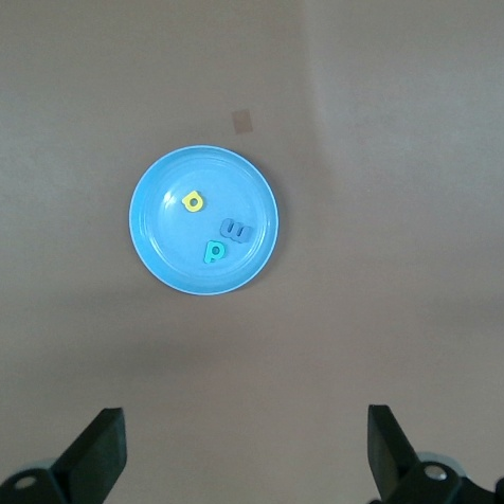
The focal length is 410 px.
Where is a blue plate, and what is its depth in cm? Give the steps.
Position in the image: (166, 213)
Opposite edges: (151, 168), (256, 273)
Size in pixels = sqrt((256 - 151)^2 + (273 - 168)^2) = 148 px
Physical size ≈ 19.6 cm
Distance = focal length * physical size / size in pixels = 410 * 19.6 / 148 = 54.3 cm
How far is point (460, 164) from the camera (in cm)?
55.6
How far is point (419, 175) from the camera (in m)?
0.558
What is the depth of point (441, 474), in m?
0.101
